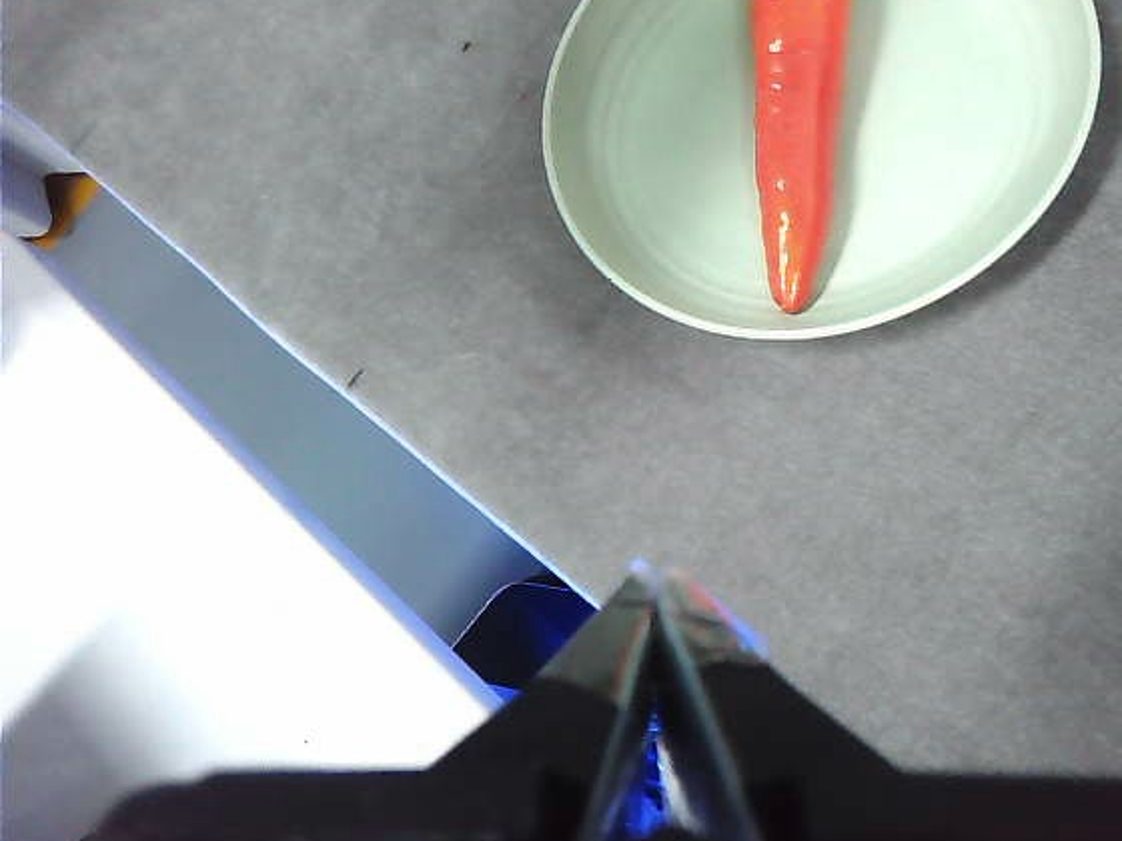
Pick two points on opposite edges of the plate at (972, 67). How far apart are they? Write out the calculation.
True span ≈ 18.9 cm
Edge pixels: (543, 140), (1084, 140)
Span in pixels = 1084 − 543 = 541 px
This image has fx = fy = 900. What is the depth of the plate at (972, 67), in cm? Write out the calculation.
Depth = focal length × true span ÷ span in pixels = 900 × 18.9 ÷ 541 = 31.4 cm
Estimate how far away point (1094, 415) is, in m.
0.292
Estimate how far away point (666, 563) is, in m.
0.318
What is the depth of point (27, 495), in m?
0.421
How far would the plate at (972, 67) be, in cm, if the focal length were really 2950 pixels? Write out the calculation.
Depth = focal length × true span ÷ span in pixels = 2950 × 18.9 ÷ 541 = 103.1 cm
